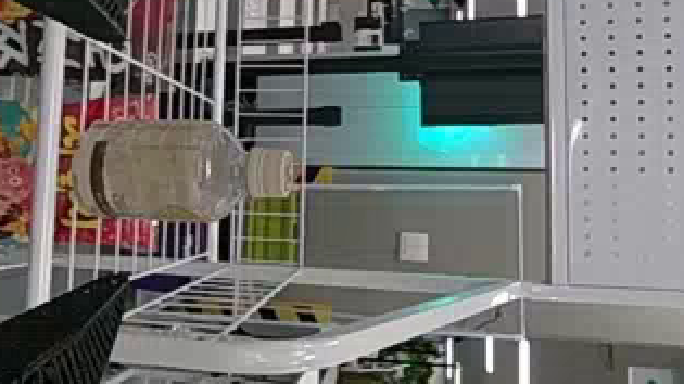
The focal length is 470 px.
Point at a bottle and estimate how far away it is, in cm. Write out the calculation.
Position in the image: (163, 170)
Endpoints: (183, 122), (183, 220)
Size in the image = 220 - 122 = 98 px
Actual size ~ 5.8 cm
Depth = focal length * actual size / size in the image = 470 * 5.8 / 98 = 27.8 cm
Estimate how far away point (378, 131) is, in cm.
217.9
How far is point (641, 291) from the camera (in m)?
0.432
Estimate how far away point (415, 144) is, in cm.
213.6
